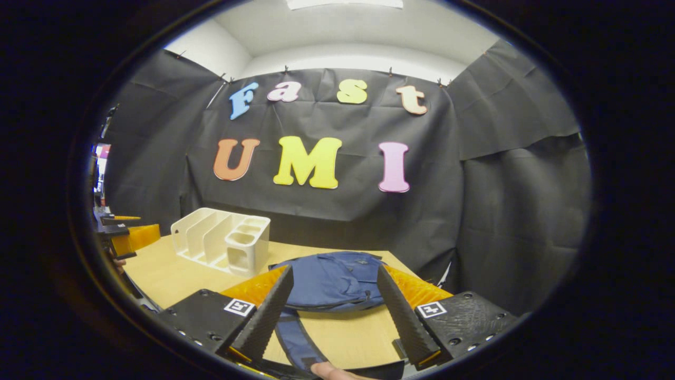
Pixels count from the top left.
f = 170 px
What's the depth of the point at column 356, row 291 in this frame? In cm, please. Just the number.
30
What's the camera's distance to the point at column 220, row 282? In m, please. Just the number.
0.33
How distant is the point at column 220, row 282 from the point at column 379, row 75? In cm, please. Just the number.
148
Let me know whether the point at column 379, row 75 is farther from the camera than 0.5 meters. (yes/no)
yes
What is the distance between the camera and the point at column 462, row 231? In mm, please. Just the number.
724
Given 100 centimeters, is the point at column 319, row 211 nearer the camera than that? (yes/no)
yes
